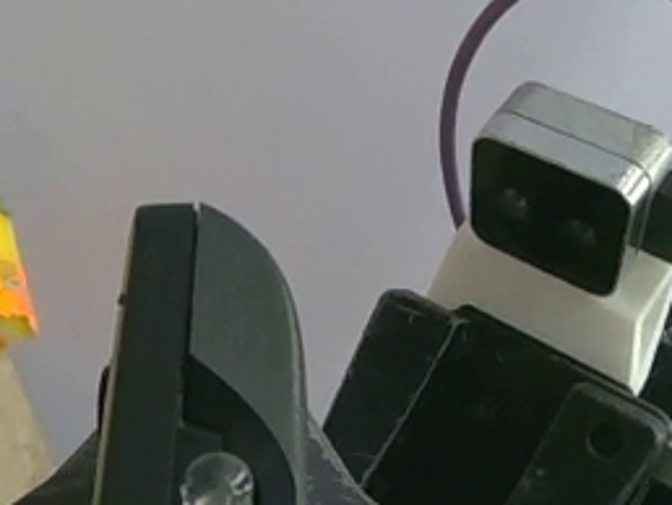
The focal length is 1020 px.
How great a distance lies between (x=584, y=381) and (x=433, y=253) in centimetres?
56.7

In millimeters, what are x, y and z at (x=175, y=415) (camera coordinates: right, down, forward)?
(-11, 11, 68)

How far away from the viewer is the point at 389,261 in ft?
2.66

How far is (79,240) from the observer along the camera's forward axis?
816mm

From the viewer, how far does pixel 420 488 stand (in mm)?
246

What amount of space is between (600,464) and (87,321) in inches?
25.35

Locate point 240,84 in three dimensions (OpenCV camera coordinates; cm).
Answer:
(-7.7, -13.4, 80.9)

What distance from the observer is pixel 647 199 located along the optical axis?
0.766 ft

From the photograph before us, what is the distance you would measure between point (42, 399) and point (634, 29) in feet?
1.82

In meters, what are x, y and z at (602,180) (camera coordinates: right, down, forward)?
(0.059, -0.016, 0.230)

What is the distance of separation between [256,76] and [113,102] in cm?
11.8

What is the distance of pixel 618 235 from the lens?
237mm

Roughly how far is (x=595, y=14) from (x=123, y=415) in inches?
31.01

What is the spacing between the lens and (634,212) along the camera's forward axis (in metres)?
0.23

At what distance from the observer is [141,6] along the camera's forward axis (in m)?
0.81

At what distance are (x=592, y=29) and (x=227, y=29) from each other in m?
0.28

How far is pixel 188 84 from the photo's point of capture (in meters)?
0.81

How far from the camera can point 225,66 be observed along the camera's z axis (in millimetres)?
809
